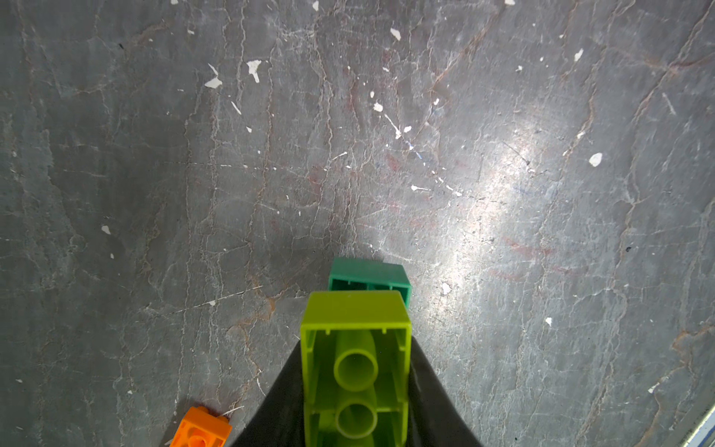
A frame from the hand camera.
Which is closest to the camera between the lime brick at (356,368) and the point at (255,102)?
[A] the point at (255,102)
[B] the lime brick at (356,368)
B

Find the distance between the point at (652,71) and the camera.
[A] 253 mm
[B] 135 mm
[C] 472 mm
B

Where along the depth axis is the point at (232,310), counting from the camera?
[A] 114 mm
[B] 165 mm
B

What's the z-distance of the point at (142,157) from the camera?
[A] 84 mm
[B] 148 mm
B

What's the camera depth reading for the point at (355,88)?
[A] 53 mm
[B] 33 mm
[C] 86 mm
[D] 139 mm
D

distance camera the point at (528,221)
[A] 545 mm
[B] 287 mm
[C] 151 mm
C

